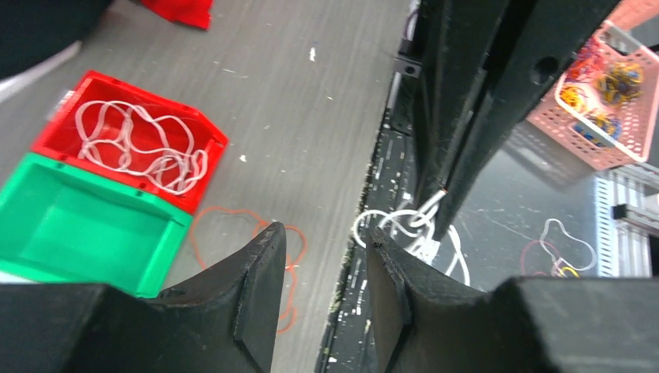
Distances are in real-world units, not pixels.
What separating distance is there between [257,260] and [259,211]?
400 mm

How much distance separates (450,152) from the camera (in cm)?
13.9

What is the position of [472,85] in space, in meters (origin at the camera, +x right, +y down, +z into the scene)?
(0.055, -0.039, 0.128)

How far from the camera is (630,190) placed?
705 mm

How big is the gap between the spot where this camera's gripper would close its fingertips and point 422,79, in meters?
0.090

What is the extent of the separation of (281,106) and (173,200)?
0.770 feet

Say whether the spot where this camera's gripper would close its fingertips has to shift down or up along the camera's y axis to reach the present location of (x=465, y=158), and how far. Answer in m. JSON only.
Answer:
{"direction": "up", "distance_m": 0.030}

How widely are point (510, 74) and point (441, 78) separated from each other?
0.95 inches

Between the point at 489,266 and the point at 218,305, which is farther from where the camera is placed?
the point at 489,266

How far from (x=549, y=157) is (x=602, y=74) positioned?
0.857 feet

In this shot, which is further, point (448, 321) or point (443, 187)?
point (443, 187)

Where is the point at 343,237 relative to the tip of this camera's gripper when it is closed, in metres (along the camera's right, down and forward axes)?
(0.025, 0.056, 0.363)

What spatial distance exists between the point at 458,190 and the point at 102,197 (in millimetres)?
456

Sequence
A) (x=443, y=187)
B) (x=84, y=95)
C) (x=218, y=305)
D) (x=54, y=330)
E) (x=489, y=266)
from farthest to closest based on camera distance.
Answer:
(x=489, y=266), (x=84, y=95), (x=443, y=187), (x=218, y=305), (x=54, y=330)

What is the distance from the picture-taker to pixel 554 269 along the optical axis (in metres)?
0.588

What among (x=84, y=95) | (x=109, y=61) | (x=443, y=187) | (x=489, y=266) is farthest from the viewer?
(x=489, y=266)

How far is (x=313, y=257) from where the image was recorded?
0.491 m

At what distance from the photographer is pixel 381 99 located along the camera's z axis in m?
0.607

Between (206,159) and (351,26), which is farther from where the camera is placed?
(351,26)

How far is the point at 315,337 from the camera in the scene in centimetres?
45.9

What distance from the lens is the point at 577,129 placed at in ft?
2.081

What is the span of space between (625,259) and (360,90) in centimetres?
60.4

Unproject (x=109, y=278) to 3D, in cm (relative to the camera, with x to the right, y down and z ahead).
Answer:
(-27.2, 11.2, 41.3)

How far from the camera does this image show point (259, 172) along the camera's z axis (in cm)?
50.7

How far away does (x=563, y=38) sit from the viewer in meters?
0.111

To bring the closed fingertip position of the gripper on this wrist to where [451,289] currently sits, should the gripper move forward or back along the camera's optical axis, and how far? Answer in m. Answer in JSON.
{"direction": "back", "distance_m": 0.074}

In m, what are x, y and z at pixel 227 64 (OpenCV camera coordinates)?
(-0.166, -0.204, 0.547)
